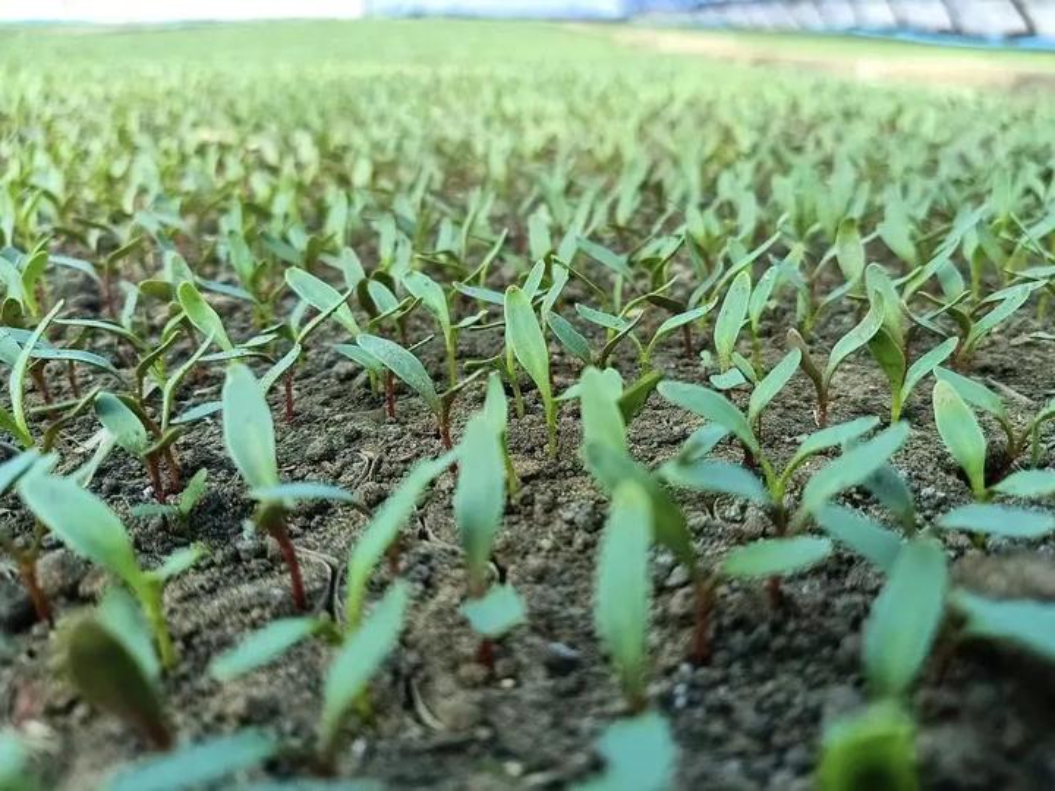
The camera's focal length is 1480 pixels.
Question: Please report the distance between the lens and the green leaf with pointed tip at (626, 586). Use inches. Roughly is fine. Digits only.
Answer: 8

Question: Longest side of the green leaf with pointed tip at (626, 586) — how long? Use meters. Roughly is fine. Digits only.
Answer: 0.03

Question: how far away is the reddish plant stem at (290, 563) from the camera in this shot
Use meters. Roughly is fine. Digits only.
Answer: 0.24

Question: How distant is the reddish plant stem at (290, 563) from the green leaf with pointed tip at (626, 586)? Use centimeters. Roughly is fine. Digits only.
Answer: 7

